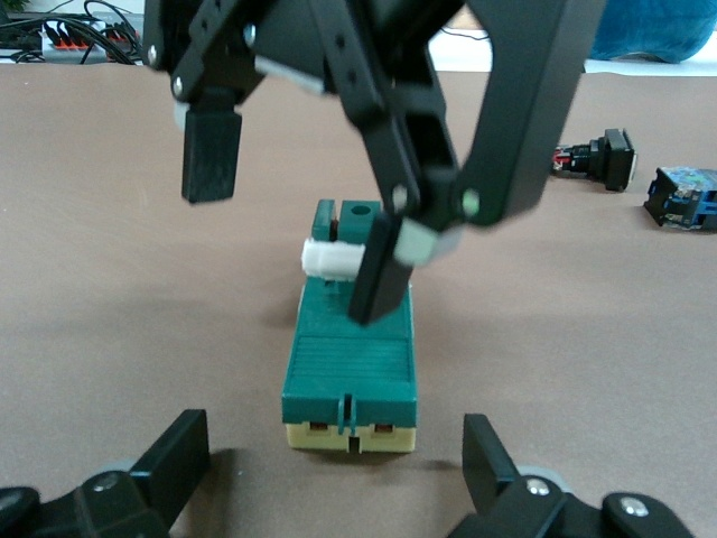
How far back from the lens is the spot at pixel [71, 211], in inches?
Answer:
It's 11.3 in away.
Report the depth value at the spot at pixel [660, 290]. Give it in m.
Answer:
Close to 0.231 m.
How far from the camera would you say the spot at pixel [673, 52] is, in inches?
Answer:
That's 28.8 in.
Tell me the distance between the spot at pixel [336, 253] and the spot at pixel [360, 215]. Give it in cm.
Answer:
Looks like 4.2 cm.
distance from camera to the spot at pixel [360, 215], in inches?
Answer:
The spot at pixel [360, 215] sits about 7.6 in away.
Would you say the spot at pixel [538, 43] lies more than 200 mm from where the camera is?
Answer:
no
